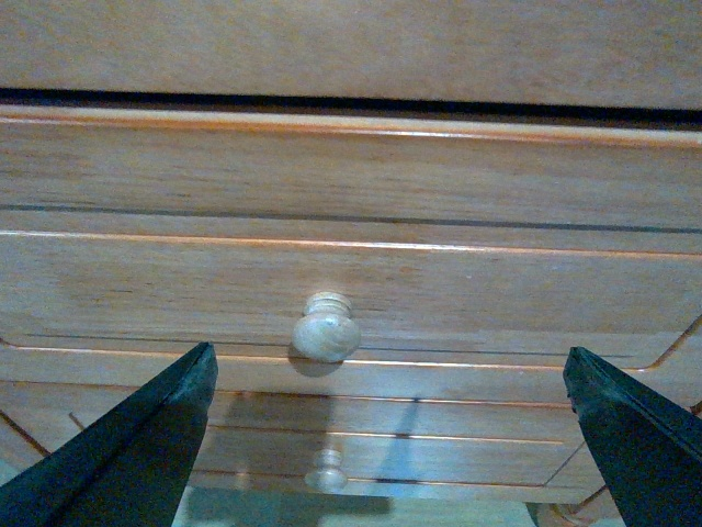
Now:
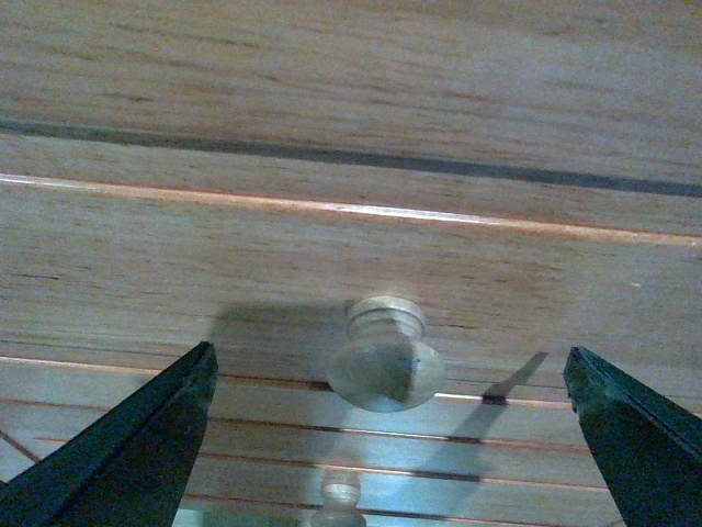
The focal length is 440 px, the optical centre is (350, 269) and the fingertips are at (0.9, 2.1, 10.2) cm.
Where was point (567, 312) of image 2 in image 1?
[436, 296]
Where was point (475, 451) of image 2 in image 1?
[417, 411]
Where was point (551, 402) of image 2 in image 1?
[454, 364]
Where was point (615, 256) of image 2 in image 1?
[449, 260]
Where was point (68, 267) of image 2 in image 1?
[138, 284]
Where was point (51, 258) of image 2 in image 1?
[128, 279]
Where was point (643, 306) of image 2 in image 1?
[479, 290]
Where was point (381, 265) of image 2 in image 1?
[318, 273]
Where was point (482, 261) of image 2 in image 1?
[375, 268]
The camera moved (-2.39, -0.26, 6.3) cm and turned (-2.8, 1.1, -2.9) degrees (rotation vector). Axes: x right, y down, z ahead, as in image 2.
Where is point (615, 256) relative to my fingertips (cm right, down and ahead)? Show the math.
In image 1: (449, 260)
Lens distortion: small
Corrected for the turn = (449, 260) rotated by (2.8, -1.1, 2.9) degrees = (441, 243)
Disparity in x = 441 - 615 = -174 px
Pixels from centre = 441 - 350 = 91 px
Depth = (focal length * move right - pixels from centre * move ahead) / disparity = (440 * (-2.39) - 91 * 6.3) / (-174) = (-1051.6 - 573.3) / (-174) = -1624.9 / (-174) = 9.3 cm
Right of the camera = (x - centre x) * depth / focal length = (615 - 350) * 9.3 / 440 = 5.6 cm
Down from the camera = (y - centre y) * depth / focal length = (256 - 269) * 9.3 / 440 = -0.3 cm
Offset = (right, down, depth) - fingertips = (5.6, -0.3, 9.3) - (0.9, 2.1, 10.2) = (4.7, -2.4, -0.9) cm
Would the fingertips close on that exact spot? no
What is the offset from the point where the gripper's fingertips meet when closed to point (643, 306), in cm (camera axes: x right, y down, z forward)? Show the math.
In image 1: (479, 290)
Lens distortion: small
Corrected for the turn = (479, 290) rotated by (2.8, -1.1, 2.9) degrees = (469, 275)
Disparity in x = 469 - 643 = -174 px
Pixels from centre = 469 - 350 = 119 px
Depth = (focal length * move right - pixels from centre * move ahead) / disparity = (440 * (-2.39) - 119 * 6.3) / (-174) = (-1051.6 - 749.7) / (-174) = -1801.3 / (-174) = 10.4 cm
Right of the camera = (x - centre x) * depth / focal length = (643 - 350) * 10.4 / 440 = 6.9 cm
Down from the camera = (y - centre y) * depth / focal length = (306 - 269) * 10.4 / 440 = 0.9 cm
Offset = (right, down, depth) - fingertips = (6.9, 0.9, 10.4) - (0.9, 2.1, 10.2) = (6.0, -1.2, 0.2) cm
Would the fingertips close on that exact spot? no
